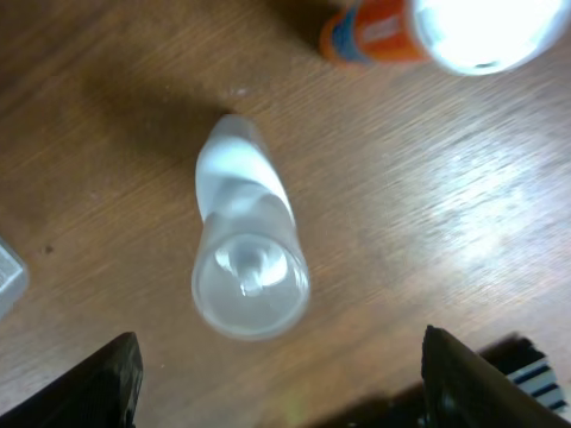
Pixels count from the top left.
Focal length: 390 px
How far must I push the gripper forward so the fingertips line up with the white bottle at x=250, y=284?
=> about 0.020 m
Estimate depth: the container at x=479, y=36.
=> about 0.087 m
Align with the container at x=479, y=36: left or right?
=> right
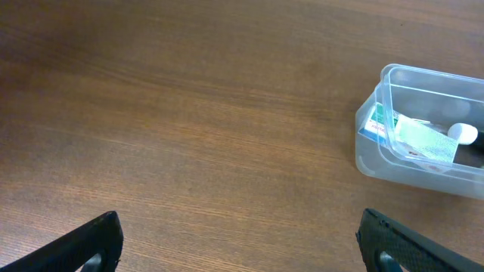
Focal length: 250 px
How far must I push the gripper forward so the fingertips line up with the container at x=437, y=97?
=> about 0.265 m
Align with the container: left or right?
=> right
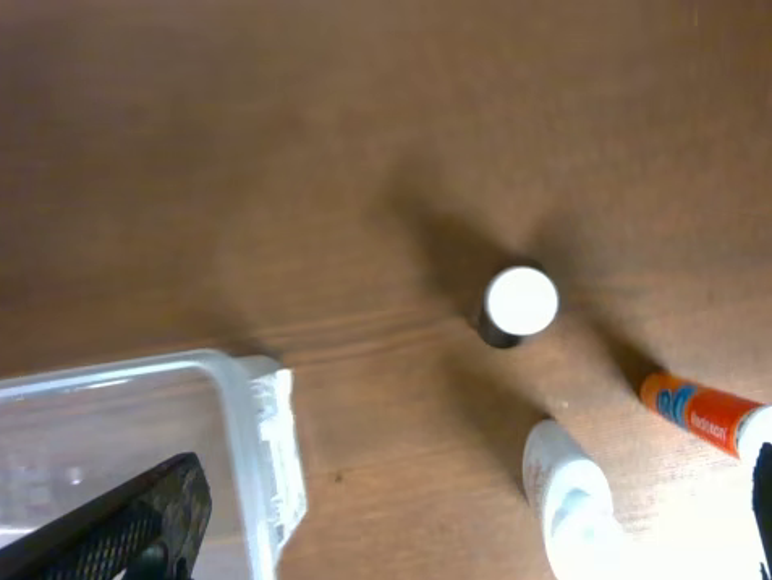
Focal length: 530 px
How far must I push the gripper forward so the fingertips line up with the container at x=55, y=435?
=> about 0.197 m
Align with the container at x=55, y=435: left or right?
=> left
